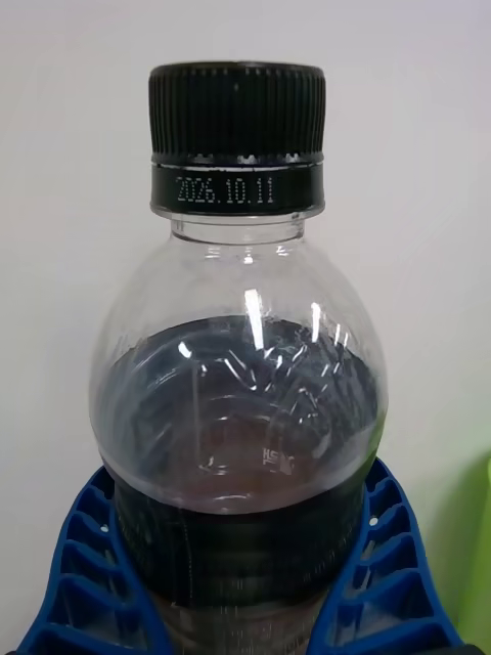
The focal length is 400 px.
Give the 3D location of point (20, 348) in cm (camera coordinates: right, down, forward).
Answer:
(-10.1, 0.9, 18.1)

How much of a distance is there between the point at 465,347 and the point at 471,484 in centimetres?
13.2

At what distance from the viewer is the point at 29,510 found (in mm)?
210

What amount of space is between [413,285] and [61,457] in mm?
216

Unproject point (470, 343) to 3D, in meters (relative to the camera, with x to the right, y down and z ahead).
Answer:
(0.151, 0.009, 0.268)

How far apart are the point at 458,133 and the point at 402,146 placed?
0.113 ft

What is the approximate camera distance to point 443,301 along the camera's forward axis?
0.247 metres

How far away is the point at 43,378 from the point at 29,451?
42 mm

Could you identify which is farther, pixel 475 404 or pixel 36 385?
pixel 475 404

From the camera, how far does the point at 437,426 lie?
0.290 m

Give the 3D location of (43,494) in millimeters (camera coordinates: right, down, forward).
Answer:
(-105, 87, 210)

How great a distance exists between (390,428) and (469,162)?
171mm

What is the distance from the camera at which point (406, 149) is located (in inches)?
7.93

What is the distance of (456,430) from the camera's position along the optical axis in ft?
0.980

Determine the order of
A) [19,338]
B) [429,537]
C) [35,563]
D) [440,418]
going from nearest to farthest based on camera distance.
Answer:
[19,338] < [35,563] < [440,418] < [429,537]

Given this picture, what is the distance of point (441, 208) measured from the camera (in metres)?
0.221

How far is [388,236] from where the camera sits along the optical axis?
0.217 metres

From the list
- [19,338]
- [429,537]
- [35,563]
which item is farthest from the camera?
[429,537]

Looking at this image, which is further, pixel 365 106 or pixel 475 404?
pixel 475 404

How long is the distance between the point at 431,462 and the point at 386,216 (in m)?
0.197

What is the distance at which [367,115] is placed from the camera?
0.190 meters

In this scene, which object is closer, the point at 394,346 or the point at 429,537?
the point at 394,346

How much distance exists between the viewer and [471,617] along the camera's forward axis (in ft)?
1.016
